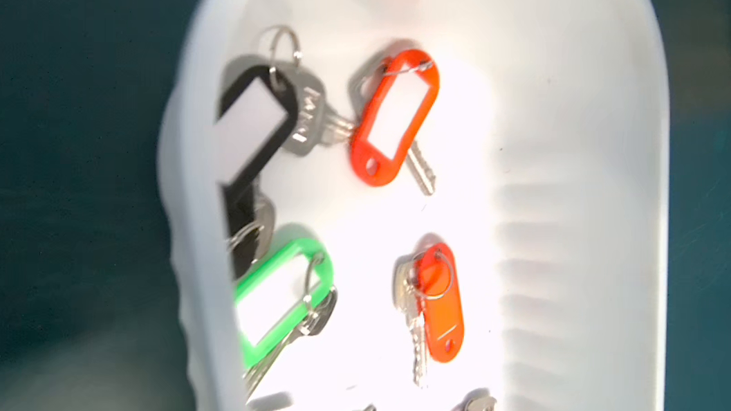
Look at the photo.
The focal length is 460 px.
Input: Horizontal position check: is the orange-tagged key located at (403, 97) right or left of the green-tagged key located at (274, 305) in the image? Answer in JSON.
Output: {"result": "right"}
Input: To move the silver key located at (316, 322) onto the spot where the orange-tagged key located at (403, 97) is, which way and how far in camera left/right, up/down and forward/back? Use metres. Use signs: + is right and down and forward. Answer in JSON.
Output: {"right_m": 0.030, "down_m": -0.073, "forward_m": 0.004}
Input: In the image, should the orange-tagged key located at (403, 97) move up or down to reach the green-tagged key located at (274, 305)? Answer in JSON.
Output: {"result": "down"}
